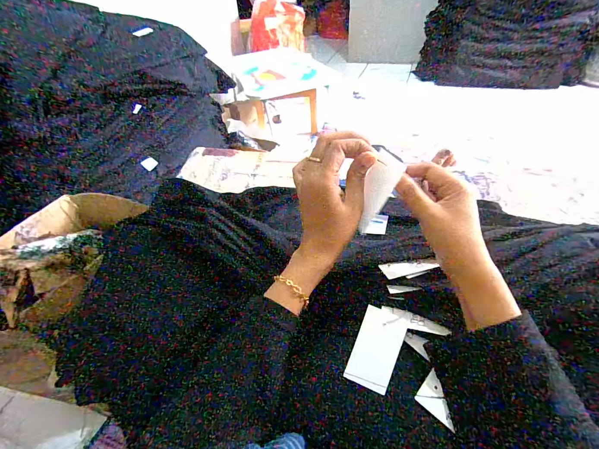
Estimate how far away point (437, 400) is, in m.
0.314
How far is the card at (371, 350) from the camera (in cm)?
33.9
